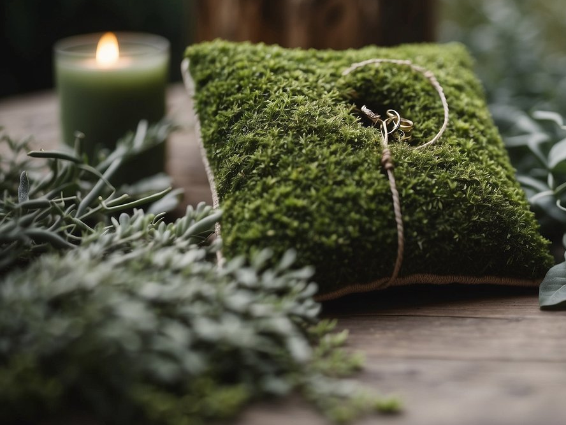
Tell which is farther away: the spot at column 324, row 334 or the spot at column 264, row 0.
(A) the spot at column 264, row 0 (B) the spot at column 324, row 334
(A)
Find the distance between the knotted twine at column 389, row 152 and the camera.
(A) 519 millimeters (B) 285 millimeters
(A)
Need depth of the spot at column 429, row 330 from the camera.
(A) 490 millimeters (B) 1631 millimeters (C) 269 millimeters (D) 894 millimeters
(A)
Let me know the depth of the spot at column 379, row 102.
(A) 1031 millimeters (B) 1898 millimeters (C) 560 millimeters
(C)
